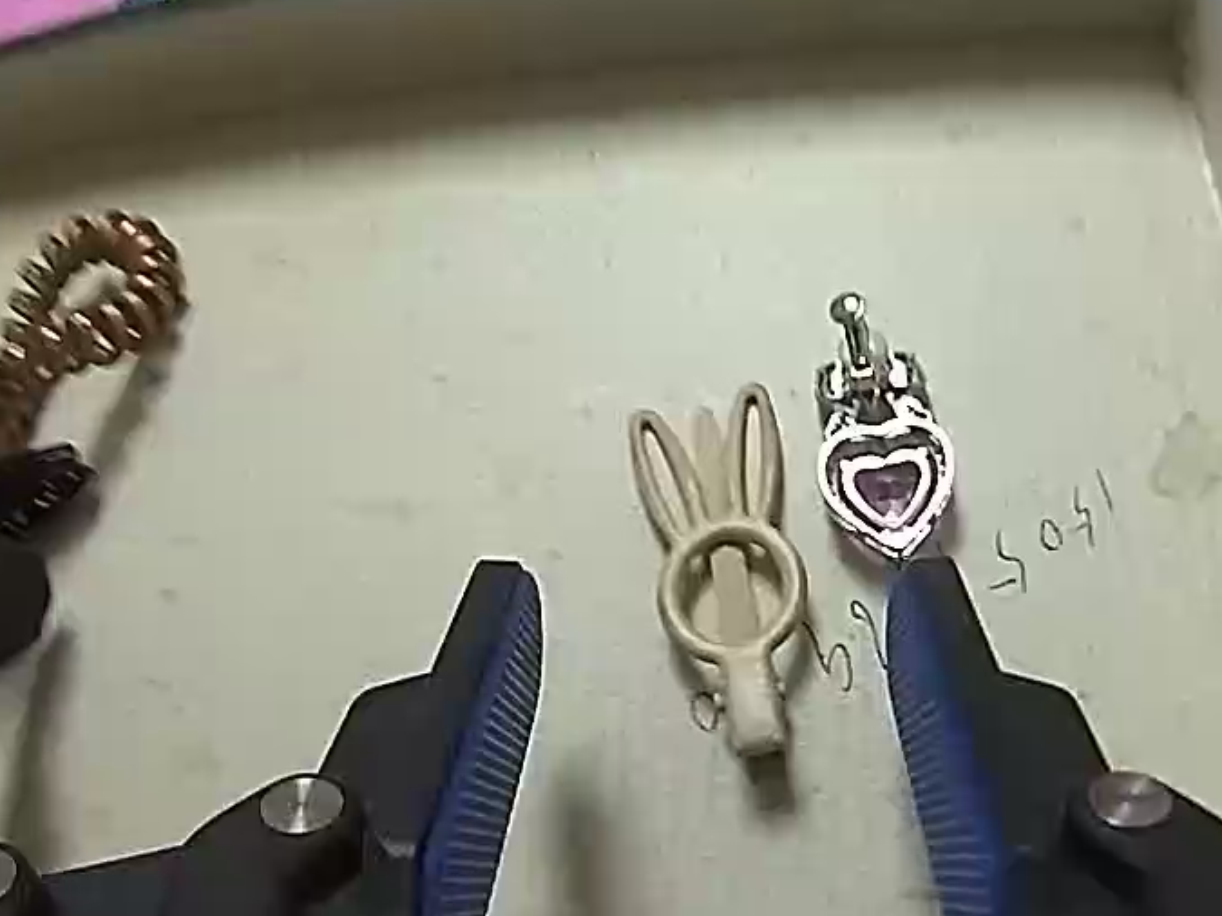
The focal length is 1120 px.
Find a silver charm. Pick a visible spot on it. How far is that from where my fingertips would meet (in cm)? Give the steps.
Where the fingertips would meet: at (716, 623), depth ≈ 12.9 cm
Silver charm: at (882, 448), depth ≈ 14.7 cm
Forward = object depth − fingertip depth = 14.7 − 12.9 = 1.8 cm
Right of the fingertips ≈ 2.2 cm
Down from the fingertips ≈ -1.9 cm
Total distance = √(forward² + right² + down²) = √(1.8² + 2.2² + (-1.9)²) = 3.4 cm
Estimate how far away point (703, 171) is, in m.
0.188
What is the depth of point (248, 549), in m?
0.163
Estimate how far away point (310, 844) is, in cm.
7.3
